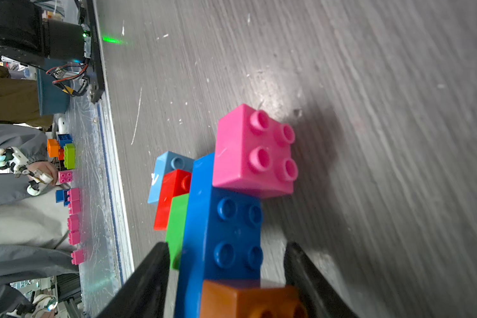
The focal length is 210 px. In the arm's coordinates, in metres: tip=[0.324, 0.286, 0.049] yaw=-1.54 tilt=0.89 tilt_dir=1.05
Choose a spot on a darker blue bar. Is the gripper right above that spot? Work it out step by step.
Darker blue bar: pixel (220, 235)
Spot straight below the gripper: (235, 251)
Gap right in the image ≈ 0.002 m
Gap up in the image ≈ 0.011 m
Image right, in the arm's axes = (cos(yaw), sin(yaw)) = (cos(-1.54), sin(-1.54)) = (0.031, -1.000)
Image up, in the arm's axes = (-sin(yaw), cos(yaw)) = (1.000, 0.031)
Move = gap right × image right + gap up × image up = 0.002 × (0.031, -1.000) + 0.011 × (1.000, 0.031) = (0.011, -0.002) m
Goal = tip + move = (0.324, 0.286) + (0.011, -0.002) = (0.335, 0.284) m
Distance to move = √(0.011² + (-0.002)²) = 0.011 m
Lined up (within 0.02 m)? 0.011 < 0.02, so yes
